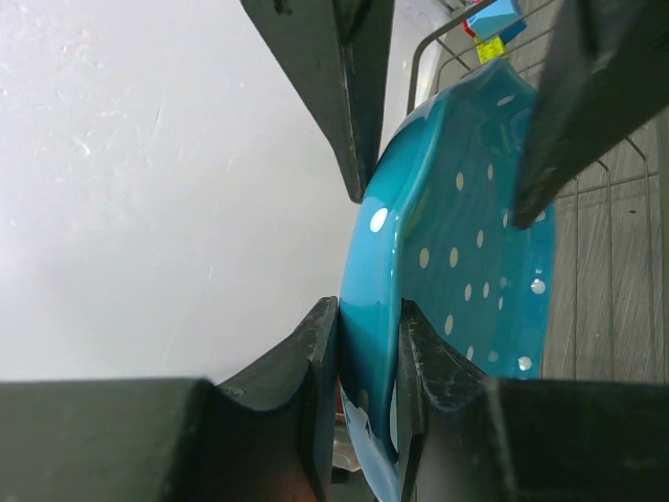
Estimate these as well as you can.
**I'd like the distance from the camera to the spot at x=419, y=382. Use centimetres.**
7.9

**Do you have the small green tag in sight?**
no

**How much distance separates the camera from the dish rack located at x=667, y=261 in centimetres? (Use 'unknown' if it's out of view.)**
32.8

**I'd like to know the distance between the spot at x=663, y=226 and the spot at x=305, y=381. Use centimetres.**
37.8

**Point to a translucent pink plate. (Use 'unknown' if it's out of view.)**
unknown

